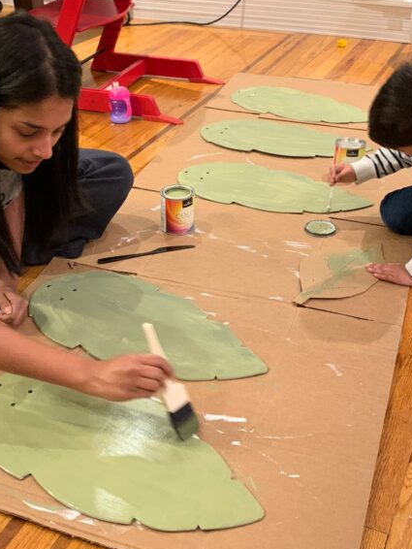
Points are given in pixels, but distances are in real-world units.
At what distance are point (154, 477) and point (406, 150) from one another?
84 cm

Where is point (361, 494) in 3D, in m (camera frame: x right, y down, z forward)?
(0.24, 0.34, 1.17)

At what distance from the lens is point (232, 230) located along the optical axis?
184cm

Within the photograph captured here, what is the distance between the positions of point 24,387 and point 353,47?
99.9 inches

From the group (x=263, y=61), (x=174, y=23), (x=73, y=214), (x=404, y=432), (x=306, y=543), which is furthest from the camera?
(x=174, y=23)

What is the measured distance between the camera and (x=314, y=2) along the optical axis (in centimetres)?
340

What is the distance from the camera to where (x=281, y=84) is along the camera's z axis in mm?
2775

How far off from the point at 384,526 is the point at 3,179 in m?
0.95

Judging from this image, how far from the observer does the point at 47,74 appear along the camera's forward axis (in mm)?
1093

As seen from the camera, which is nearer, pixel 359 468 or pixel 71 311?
pixel 359 468

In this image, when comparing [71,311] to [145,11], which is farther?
[145,11]

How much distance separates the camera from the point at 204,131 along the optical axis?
2353mm

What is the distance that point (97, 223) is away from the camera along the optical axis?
179 cm

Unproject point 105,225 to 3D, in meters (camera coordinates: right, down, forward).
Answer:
(-0.26, -0.13, 1.81)

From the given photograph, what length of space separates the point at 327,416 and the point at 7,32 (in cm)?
85

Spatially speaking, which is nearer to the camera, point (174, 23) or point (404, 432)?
point (404, 432)

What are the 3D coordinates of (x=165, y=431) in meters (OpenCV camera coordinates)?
(-0.07, 0.27, 1.26)

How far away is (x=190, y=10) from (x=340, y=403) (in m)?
2.79

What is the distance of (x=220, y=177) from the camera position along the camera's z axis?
2.07 metres

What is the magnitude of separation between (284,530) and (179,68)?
2.09m

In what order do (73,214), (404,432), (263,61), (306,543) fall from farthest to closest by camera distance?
(263,61), (73,214), (404,432), (306,543)

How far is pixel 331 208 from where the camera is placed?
1.94 meters

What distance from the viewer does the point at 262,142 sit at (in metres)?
2.28
